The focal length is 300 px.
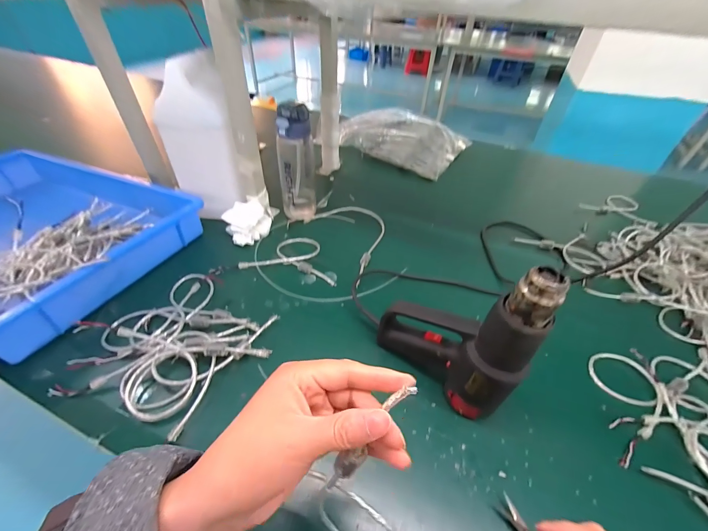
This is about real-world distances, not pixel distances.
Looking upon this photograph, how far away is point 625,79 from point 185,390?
190.9 centimetres

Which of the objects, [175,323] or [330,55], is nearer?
[175,323]

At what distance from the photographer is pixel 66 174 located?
0.71 m

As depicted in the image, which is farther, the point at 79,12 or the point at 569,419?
the point at 79,12

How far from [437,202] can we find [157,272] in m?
0.62

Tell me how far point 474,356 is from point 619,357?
295 mm

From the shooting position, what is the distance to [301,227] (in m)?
0.68

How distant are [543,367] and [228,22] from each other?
2.273 feet

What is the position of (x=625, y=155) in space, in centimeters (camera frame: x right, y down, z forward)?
(135.3, -54.8, 149.6)

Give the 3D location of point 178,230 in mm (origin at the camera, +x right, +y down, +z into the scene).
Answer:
(-326, -65, 557)

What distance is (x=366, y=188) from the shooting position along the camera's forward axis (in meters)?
0.82

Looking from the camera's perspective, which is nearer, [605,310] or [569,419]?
[569,419]

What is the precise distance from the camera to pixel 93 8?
1.671 ft

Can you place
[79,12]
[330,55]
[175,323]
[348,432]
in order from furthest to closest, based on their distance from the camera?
1. [330,55]
2. [79,12]
3. [175,323]
4. [348,432]

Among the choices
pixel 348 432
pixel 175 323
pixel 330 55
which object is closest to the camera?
pixel 348 432

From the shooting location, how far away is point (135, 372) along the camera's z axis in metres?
0.38

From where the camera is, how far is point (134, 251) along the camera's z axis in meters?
0.49

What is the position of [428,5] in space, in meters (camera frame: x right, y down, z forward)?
(0.080, -0.279, 0.321)

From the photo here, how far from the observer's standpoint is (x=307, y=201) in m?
0.67

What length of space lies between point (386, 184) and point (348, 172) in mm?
132

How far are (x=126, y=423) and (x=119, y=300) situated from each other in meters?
0.22

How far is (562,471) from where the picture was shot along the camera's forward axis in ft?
1.16

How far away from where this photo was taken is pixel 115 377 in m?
0.39
